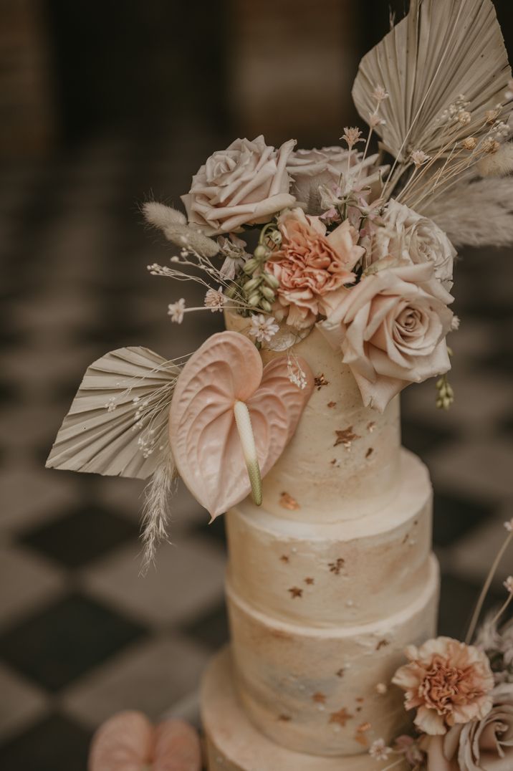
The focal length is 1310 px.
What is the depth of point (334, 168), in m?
0.80
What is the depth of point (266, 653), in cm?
89.2
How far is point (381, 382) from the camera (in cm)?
77.9
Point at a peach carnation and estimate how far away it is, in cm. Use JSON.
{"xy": [312, 266], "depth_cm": 76.8}
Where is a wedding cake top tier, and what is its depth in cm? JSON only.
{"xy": [332, 445], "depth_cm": 84.1}
